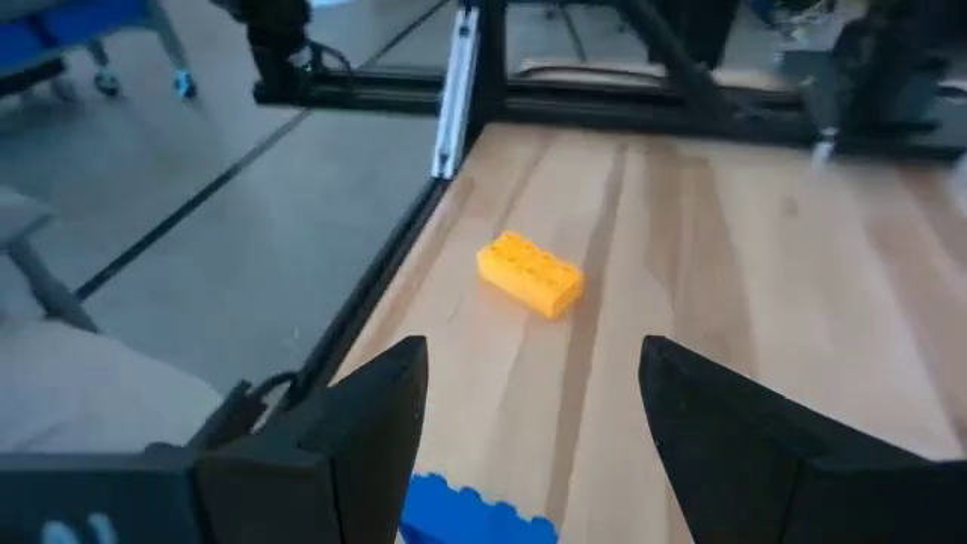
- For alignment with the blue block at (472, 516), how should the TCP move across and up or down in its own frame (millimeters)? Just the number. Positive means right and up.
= [-17, -103]
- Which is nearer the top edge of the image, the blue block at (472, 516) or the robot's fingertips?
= the robot's fingertips
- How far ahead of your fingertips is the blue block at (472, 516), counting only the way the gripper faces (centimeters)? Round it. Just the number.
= 5
